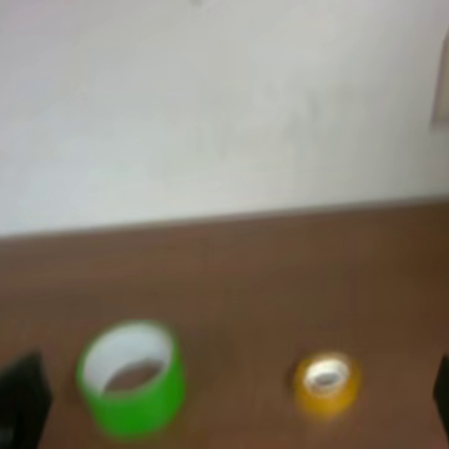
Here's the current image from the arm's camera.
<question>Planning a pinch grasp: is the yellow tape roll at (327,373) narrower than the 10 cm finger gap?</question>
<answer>yes</answer>
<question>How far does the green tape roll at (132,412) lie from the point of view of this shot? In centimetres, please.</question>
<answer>approximately 33.7 cm</answer>
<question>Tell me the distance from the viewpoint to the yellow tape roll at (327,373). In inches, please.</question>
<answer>approximately 14.9 in</answer>
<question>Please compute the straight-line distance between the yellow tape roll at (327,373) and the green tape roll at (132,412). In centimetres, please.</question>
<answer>approximately 17.7 cm</answer>
